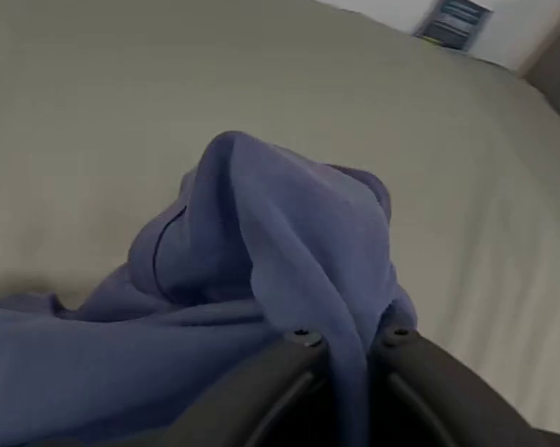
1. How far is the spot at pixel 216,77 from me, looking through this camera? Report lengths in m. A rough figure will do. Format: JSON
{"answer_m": 0.52}
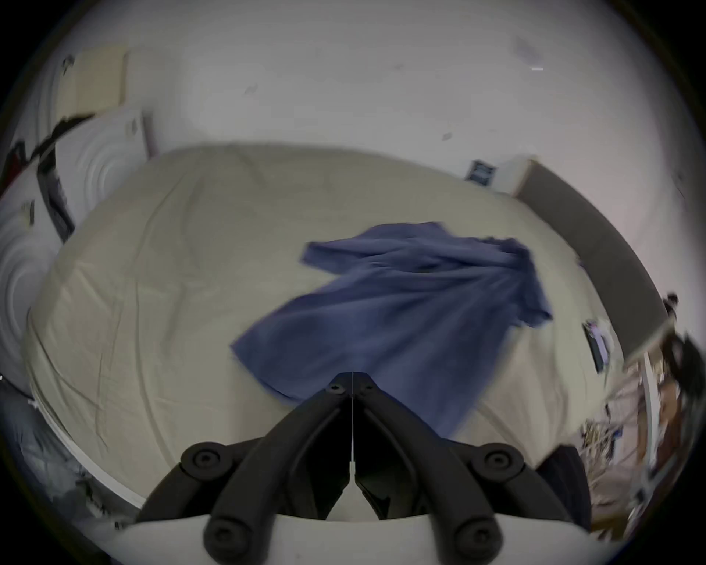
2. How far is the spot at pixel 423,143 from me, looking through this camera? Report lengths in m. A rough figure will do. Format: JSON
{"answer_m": 0.85}
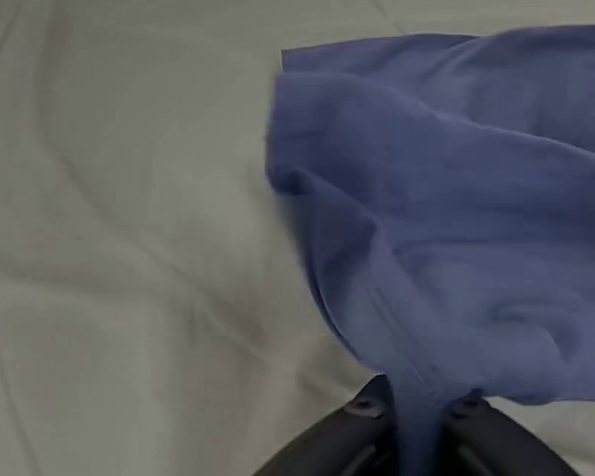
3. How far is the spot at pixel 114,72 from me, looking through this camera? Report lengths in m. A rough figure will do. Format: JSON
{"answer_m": 0.34}
